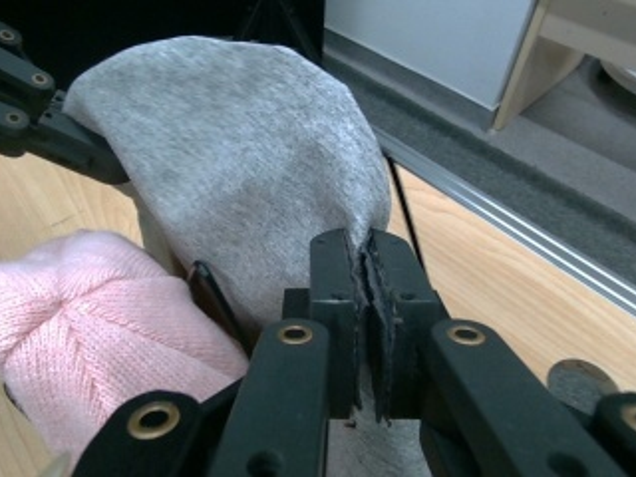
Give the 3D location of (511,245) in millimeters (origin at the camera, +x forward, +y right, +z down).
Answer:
(375, 169, 6)

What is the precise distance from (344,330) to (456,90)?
150.3 centimetres

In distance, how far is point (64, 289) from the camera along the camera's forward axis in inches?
4.67

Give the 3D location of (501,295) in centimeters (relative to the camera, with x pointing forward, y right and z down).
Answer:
(34.4, 14.7, 4.5)

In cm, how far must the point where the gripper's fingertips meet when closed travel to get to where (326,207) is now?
1.7

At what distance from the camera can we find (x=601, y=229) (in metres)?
1.136

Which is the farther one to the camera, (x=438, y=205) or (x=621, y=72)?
(x=621, y=72)

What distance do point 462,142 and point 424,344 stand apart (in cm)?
140.0

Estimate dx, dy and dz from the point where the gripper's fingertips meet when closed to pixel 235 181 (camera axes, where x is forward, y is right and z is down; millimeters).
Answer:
(18, -34, -24)

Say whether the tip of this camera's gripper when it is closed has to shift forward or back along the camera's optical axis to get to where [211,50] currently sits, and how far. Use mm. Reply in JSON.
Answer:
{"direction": "forward", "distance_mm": 21}

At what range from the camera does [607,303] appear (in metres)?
0.338

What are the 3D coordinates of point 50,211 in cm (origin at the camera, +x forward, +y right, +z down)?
(40.0, -24.9, -2.5)

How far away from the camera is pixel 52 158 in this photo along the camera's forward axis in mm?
176

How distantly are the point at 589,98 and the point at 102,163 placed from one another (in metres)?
1.743

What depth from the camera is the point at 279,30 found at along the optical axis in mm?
1419

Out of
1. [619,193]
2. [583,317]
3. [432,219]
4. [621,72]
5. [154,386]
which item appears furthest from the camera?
[621,72]

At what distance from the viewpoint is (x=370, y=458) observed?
100 millimetres

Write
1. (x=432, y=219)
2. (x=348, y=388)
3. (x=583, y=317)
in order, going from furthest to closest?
(x=432, y=219), (x=583, y=317), (x=348, y=388)

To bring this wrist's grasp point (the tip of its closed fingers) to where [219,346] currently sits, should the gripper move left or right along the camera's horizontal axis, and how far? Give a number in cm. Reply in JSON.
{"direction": "left", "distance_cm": 4.0}

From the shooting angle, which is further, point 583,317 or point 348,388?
point 583,317

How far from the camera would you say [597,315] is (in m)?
0.332

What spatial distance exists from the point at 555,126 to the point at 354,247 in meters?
1.554

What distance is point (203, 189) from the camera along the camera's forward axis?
134 millimetres

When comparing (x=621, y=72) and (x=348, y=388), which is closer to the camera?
(x=348, y=388)

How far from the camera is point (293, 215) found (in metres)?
0.127

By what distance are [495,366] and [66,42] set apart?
5.054 feet

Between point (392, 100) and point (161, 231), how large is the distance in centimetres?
148.2
